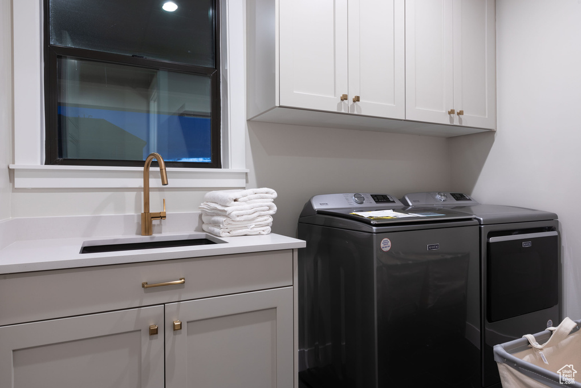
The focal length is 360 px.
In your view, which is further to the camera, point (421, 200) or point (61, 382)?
point (421, 200)

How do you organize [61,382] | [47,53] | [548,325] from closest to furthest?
[61,382] → [47,53] → [548,325]

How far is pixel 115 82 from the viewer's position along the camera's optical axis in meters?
1.74

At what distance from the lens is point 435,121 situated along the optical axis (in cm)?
198

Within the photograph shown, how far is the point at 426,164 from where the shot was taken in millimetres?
2472

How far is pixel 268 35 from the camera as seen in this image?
1.64 metres

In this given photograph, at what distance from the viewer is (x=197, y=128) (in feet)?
6.28

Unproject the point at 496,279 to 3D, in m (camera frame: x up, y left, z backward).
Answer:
(-0.41, -0.99, -1.72)

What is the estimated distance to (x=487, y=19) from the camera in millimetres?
2205

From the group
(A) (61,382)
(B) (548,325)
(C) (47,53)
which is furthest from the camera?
(B) (548,325)

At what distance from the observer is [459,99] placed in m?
2.07

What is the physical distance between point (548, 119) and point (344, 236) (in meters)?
1.39

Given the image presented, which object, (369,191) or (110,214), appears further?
(369,191)

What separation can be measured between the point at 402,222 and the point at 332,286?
46 centimetres

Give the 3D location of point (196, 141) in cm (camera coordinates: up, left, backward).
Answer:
(28, 50, -191)

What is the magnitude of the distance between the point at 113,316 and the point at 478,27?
243 cm

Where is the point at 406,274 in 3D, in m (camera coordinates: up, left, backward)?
(-0.33, -0.48, -1.49)

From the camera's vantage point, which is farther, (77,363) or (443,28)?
(443,28)

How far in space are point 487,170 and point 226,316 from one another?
1.93 m

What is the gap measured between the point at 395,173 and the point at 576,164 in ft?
3.06

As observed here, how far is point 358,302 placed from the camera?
151 centimetres

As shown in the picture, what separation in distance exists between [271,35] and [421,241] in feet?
3.65

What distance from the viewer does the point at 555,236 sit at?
1924mm
